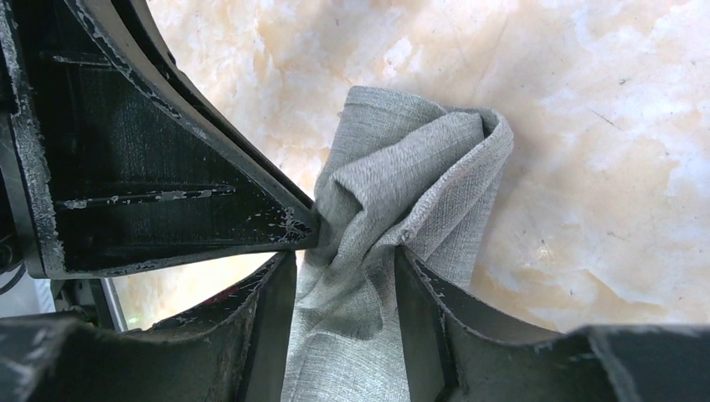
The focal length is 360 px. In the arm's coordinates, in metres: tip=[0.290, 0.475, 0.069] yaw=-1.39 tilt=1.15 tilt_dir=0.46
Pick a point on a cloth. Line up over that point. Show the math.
Cloth: at (408, 182)
Going straight down, the gripper lands at: (345, 253)
Error right in the picture ≈ 0.029 m
Error up in the picture ≈ 0.026 m
Picture right, in the arm's axes = (cos(yaw), sin(yaw)) = (cos(-1.39), sin(-1.39)) = (0.180, -0.984)
Picture up, in the arm's axes = (-sin(yaw), cos(yaw)) = (0.984, 0.180)
Move = error right · picture right + error up · picture up = 0.029 · (0.180, -0.984) + 0.026 · (0.984, 0.180) = (0.031, -0.024) m
Goal = tip + move = (0.290, 0.475) + (0.031, -0.024) = (0.321, 0.451) m
Length of the move = √(0.031² + (-0.024)²) = 0.039 m
Lined up before the move (within 0.02 m)? 0.039 ≥ 0.02, so no
